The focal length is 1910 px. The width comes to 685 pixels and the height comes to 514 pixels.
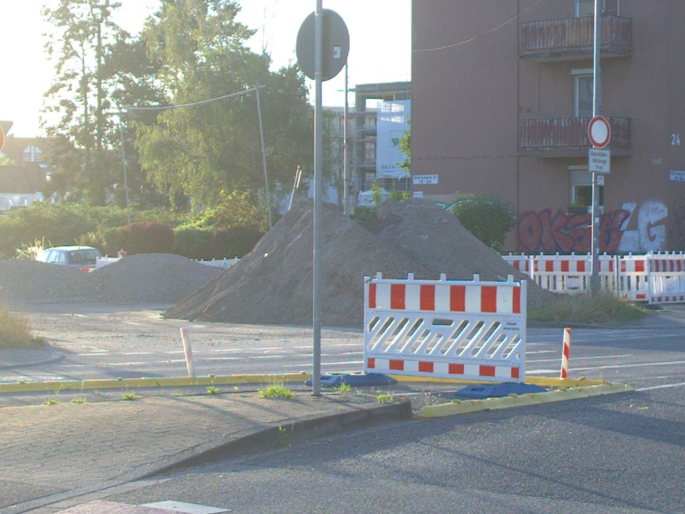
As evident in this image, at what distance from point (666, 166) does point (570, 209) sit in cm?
348

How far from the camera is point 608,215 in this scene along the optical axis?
180ft

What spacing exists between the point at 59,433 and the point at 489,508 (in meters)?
3.77

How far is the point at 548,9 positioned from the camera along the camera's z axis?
5645 cm

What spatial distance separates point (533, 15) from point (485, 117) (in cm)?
345

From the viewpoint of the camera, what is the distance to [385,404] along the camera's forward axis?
15355 millimetres

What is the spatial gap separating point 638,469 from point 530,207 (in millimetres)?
39908

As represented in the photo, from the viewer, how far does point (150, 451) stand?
12735 mm

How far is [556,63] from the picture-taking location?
5621 cm

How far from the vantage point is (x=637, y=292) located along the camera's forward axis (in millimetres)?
41504

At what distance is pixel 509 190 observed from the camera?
57.5 meters

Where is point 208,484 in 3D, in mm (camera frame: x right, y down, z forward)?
(-814, 1370, 11657)

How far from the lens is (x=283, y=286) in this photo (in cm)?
3799

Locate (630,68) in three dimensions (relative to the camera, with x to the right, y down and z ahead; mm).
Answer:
(8260, -5351, 54551)

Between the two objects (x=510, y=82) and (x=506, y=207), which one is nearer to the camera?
(x=506, y=207)

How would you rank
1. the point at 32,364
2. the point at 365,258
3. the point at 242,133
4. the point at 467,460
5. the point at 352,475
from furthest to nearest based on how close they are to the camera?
the point at 242,133, the point at 365,258, the point at 32,364, the point at 467,460, the point at 352,475

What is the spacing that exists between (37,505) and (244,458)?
2.21m

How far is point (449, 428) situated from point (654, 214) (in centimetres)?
4008

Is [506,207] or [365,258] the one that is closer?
[365,258]

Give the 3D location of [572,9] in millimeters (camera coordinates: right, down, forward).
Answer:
(6728, -7205, 55842)

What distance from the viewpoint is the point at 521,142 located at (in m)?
57.3

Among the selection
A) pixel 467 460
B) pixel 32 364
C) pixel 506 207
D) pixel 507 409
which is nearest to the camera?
pixel 467 460

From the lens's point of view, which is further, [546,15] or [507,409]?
[546,15]
